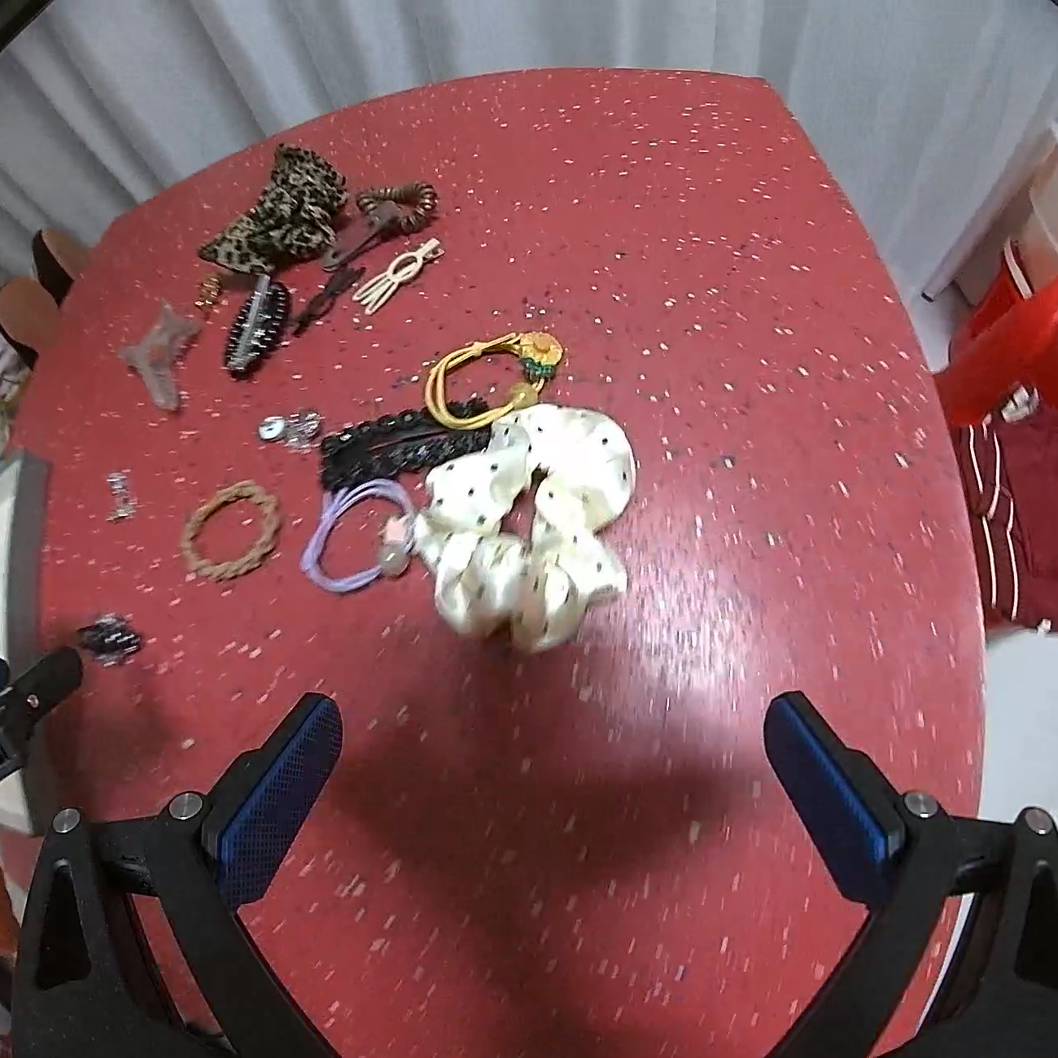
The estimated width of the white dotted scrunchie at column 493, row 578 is 2.6 inches.
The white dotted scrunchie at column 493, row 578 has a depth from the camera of 6.0 inches.
